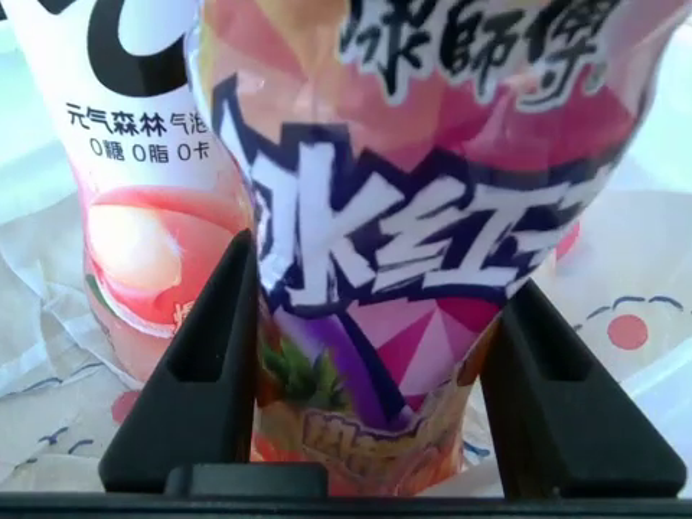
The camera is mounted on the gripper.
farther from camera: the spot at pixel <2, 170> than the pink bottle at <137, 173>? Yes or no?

yes

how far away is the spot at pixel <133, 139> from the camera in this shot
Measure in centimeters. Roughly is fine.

Somewhere near 10 cm.

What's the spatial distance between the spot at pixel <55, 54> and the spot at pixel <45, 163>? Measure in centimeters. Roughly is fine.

Looks like 13 cm.

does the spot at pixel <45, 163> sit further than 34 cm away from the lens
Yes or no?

no

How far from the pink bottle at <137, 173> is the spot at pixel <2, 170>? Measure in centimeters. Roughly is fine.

Straight line: 11 cm.

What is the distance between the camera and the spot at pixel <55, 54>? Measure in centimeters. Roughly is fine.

About 9 cm.

